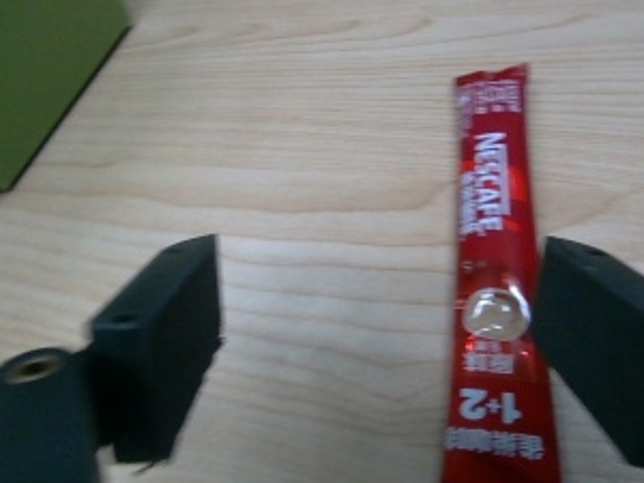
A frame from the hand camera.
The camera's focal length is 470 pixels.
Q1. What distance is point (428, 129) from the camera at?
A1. 7 in or so.

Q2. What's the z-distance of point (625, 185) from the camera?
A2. 6 in, roughly.

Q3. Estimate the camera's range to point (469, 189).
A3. Around 6 in.

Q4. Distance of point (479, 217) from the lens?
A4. 5 in from the camera.

